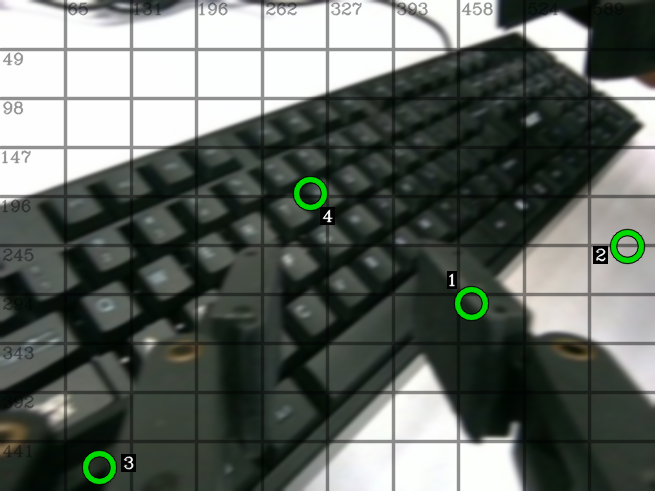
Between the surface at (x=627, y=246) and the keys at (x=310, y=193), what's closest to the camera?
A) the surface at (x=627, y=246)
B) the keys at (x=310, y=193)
B) the keys at (x=310, y=193)

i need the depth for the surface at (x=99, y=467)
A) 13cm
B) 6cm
B) 6cm

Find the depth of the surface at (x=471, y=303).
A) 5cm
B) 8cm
B) 8cm

